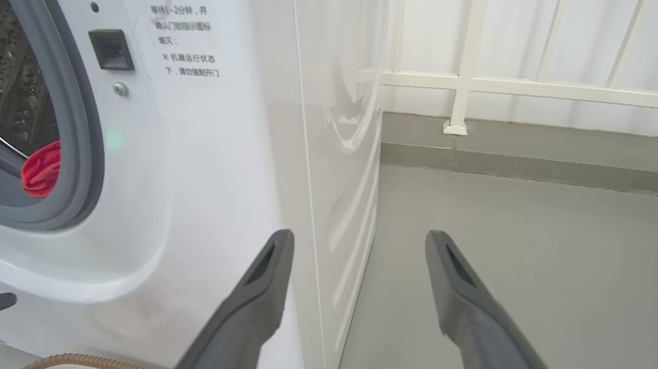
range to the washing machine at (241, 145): 17.6 cm
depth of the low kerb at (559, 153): 84.1 cm
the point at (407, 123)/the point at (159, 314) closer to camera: The point at (159, 314)
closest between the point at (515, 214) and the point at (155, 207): The point at (155, 207)
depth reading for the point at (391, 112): 102.0 cm
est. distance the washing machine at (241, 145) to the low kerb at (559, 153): 93.7 cm
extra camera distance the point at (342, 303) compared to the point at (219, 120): 24.6 cm
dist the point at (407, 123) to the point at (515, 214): 40.6 cm
